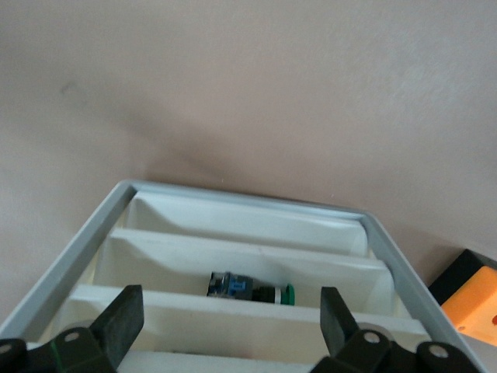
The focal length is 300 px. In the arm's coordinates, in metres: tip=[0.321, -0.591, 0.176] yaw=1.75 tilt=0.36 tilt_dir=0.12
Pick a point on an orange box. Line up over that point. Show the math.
Orange box: pixel (470, 308)
Where the gripper would land: (244, 173)
Gap right in the picture ≈ 0.257 m
Gap up in the picture ≈ -0.149 m
Picture right, in the arm's axes = (cos(yaw), sin(yaw)) = (cos(1.75), sin(1.75)) = (-0.178, 0.984)
Picture up, in the arm's axes = (-sin(yaw), cos(yaw)) = (-0.984, -0.178)
Move = gap right * picture right + gap up * picture up = 0.257 * (-0.178, 0.984) + (-0.149) * (-0.984, -0.178) = (0.101, 0.279) m
New position = tip + move = (0.321, -0.591) + (0.101, 0.279) = (0.422, -0.312) m
Length of the move = sqrt(0.101^2 + 0.279^2) = 0.297 m
Lined up before moving (within 0.02 m)? 0.297 >= 0.02, so no
